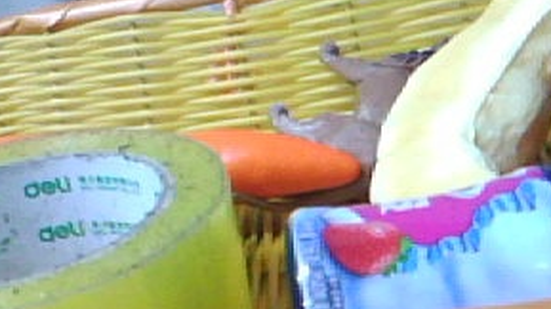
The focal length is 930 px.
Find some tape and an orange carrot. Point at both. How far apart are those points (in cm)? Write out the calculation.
Tape: at (52, 250), depth ~ 29.1 cm
Orange carrot: at (271, 164), depth ~ 31.2 cm
Gap in the image plane ~ 7.4 cm
Depth gap = 31.2 - 29.1 = 2.1 cm
Total distance = sqrt(gap in the image plane**2 + depth gap**2) = sqrt(7.4**2 + 2.1**2) = 7.7 cm
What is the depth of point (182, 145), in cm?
26.6
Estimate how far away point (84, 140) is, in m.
0.28
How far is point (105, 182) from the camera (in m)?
0.28
